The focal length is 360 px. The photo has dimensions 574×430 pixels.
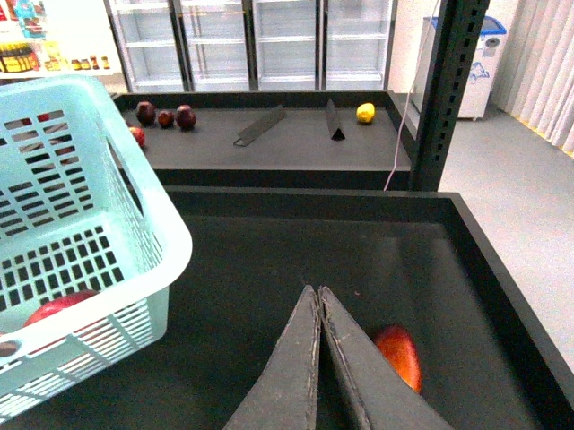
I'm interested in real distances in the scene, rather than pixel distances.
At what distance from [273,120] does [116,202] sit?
3.293ft

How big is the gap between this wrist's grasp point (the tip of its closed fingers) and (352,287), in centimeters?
56.3

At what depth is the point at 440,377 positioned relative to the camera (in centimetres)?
49.1

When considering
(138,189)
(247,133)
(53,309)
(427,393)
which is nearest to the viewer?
(138,189)

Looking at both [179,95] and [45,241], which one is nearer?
[45,241]

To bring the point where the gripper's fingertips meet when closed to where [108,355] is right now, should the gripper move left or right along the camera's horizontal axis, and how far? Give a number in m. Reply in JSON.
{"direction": "left", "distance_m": 0.173}

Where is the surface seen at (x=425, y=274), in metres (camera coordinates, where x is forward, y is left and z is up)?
(0.668, -0.259, -0.104)

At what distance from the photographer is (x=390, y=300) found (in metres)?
0.615

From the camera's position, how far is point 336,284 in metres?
0.651

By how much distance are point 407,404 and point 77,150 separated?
462mm

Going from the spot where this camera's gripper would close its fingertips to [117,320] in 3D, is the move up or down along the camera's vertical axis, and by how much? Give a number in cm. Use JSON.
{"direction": "down", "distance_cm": 5.5}

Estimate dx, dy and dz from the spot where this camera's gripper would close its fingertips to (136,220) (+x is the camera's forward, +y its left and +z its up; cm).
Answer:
(24.2, 15.3, 2.1)

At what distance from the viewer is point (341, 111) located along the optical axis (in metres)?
1.450

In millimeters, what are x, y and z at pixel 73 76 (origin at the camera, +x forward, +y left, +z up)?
(381, 231, 154)

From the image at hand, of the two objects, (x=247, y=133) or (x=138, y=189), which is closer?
(x=138, y=189)

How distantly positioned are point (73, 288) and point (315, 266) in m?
0.409

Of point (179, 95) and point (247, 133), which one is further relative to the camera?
point (179, 95)

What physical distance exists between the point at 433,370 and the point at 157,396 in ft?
1.252

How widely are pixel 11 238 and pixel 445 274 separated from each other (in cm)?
68.4

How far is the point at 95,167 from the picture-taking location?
0.437 metres

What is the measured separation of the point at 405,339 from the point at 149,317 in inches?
13.63

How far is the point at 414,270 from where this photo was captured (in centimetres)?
67.6

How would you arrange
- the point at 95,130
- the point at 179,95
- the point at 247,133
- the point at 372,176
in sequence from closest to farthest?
the point at 95,130
the point at 372,176
the point at 247,133
the point at 179,95

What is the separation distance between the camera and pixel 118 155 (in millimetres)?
318

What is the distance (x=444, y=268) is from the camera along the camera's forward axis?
2.236 ft

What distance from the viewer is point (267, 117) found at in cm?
136.0

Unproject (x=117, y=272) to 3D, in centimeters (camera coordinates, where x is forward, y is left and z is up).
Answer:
(44.0, 21.0, -6.6)
